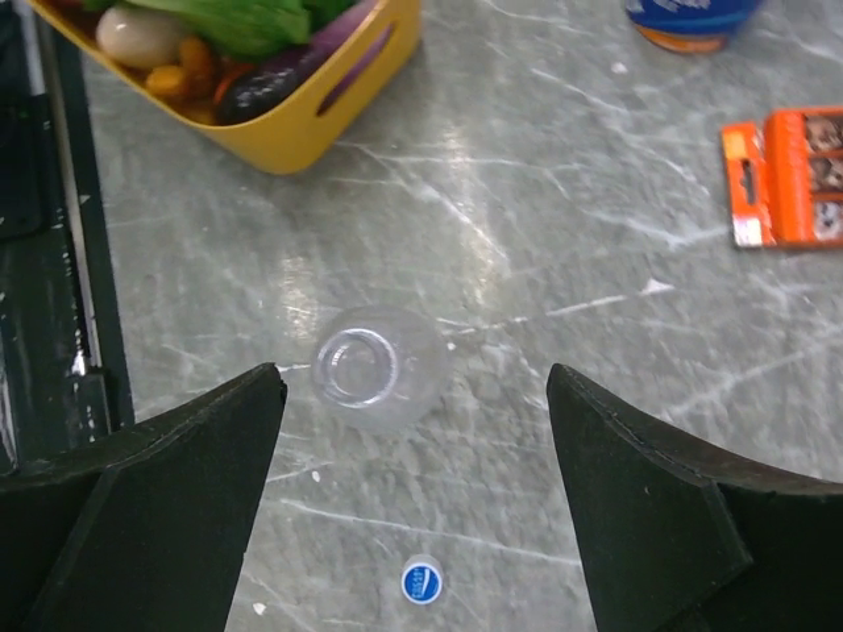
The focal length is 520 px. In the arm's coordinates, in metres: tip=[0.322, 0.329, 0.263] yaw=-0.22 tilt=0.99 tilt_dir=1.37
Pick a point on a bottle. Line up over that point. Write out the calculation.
Bottle: pixel (689, 26)
Spot straight below the gripper: (438, 373)
Offset right in the picture ~ 0.185 m
Offset up in the picture ~ 0.254 m
Picture right, in the arm's axes = (cos(yaw), sin(yaw)) = (cos(-0.22), sin(-0.22)) = (0.976, -0.218)
Picture up, in the arm's axes = (-sin(yaw), cos(yaw)) = (0.218, 0.976)
Move = offset right * picture right + offset up * picture up = 0.185 * (0.976, -0.218) + 0.254 * (0.218, 0.976) = (0.236, 0.208) m
New position = tip + move = (0.322, 0.329) + (0.236, 0.208) = (0.558, 0.537) m
Distance to move = sqrt(0.236**2 + 0.208**2) = 0.315 m
Lined up before moving (within 0.02 m)? 0.315 >= 0.02, so no
